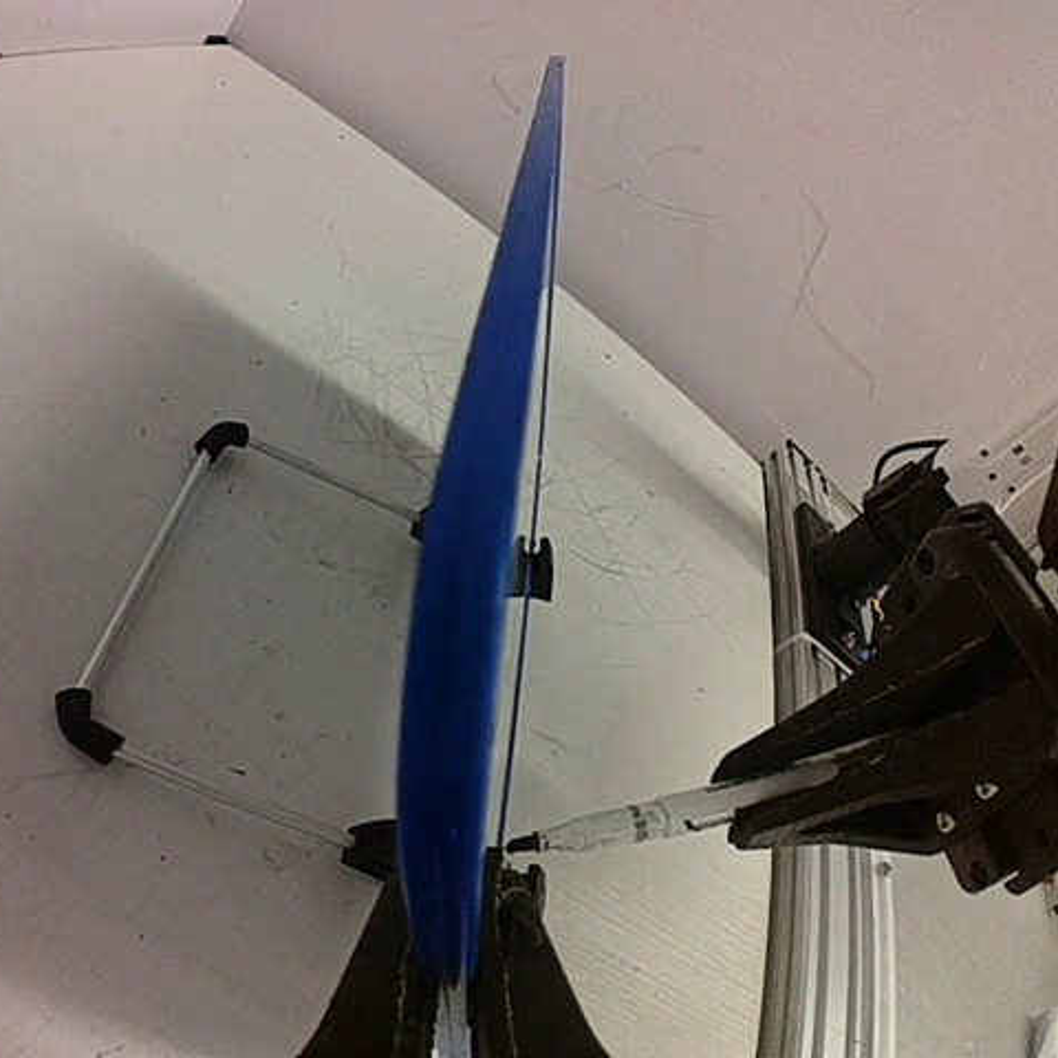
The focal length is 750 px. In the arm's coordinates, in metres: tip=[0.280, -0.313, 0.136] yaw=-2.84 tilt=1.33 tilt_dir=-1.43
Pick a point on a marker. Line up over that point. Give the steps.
Marker: pixel (695, 810)
Spot straight below the gripper: (202, 1006)
Offset right in the picture ≈ 0.068 m
Offset up in the picture ≈ 0.034 m
Picture right, in the arm's axes = (cos(yaw), sin(yaw)) = (cos(-2.84), sin(-2.84)) = (-0.955, -0.297)
Picture up, in the arm's axes = (-sin(yaw), cos(yaw)) = (0.297, -0.955)
Move = offset right * picture right + offset up * picture up = 0.068 * (-0.955, -0.297) + 0.034 * (0.297, -0.955) = (-0.055, -0.053) m
Goal = tip + move = (0.280, -0.313) + (-0.055, -0.053) = (0.225, -0.366) m
Length of the move = sqrt((-0.055)^2 + (-0.053)^2) = 0.076 m
Already lined up (within 0.02 m)? 0.076 >= 0.02, so no
